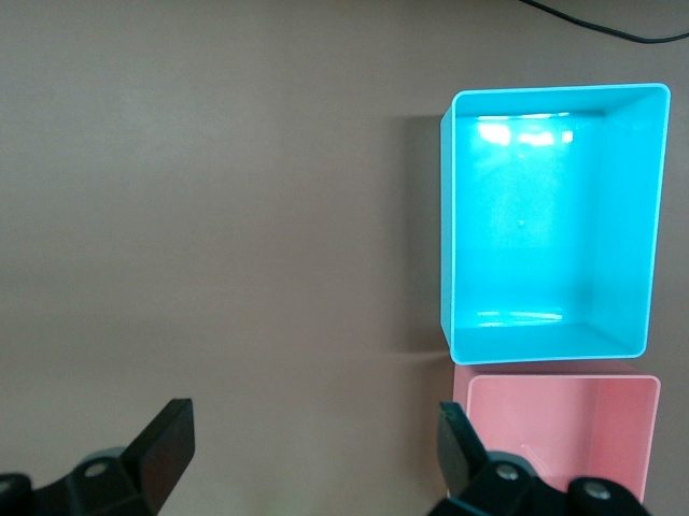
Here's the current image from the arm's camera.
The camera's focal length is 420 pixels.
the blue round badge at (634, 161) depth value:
No blue round badge in view
viewer distance to pixel (538, 130):
55.1 centimeters
the blue bin at (447, 216) distance from viewpoint:
51.3 centimeters
pixel (98, 388)-pixel (617, 245) closer to camera:
Pixel (617, 245)
